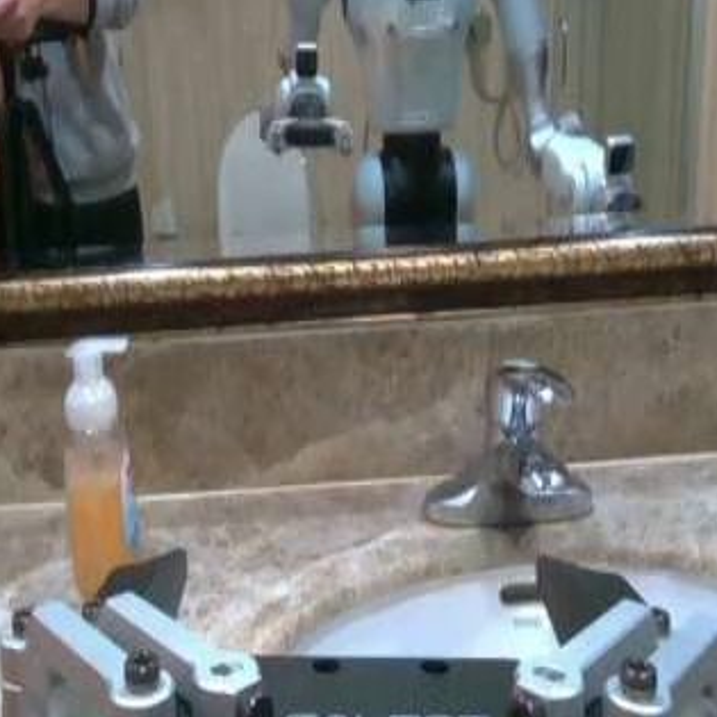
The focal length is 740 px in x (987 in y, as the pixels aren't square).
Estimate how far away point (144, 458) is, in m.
0.724
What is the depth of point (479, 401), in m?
0.730
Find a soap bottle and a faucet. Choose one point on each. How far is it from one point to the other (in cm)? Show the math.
Soap bottle: pixel (96, 463), depth ≈ 55.9 cm
Faucet: pixel (515, 481), depth ≈ 66.0 cm
Difference in the image plane ≈ 34.3 cm
Depth difference = 66.0 − 55.9 = 10.1 cm
Distance = √(difference in the image plane² + depth difference²) = √(34.3² + 10.1²) = 35.8 cm
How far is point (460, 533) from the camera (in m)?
0.664
